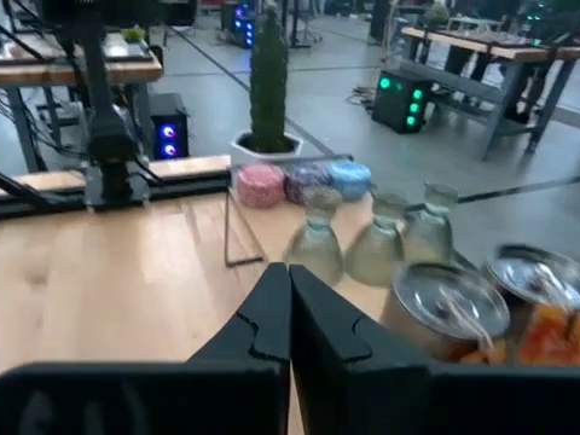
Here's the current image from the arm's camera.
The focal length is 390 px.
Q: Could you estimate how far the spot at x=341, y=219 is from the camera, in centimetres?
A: 52.2 centimetres
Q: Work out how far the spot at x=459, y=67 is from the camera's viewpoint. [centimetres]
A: 370.9 centimetres
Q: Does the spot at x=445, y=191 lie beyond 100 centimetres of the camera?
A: no
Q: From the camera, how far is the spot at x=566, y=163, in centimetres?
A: 352.0 centimetres
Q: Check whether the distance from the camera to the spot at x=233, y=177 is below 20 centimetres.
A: no
